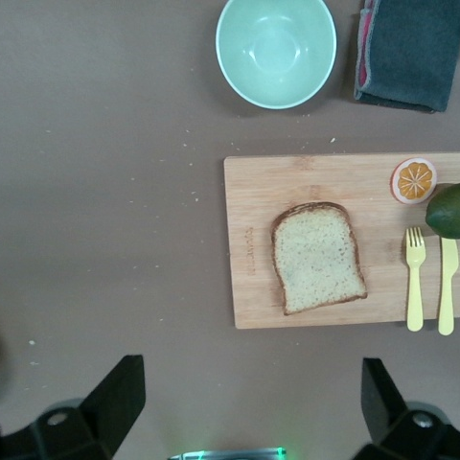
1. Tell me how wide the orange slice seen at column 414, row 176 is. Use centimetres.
Probably around 5.7 centimetres.
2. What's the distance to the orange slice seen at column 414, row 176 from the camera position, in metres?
That's 0.455 metres.
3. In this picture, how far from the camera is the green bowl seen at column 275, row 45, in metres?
Looks like 0.402 metres.
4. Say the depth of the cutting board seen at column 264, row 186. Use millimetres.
Maybe 455 millimetres.
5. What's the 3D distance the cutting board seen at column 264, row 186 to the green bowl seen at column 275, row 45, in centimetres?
It's about 15.7 centimetres.
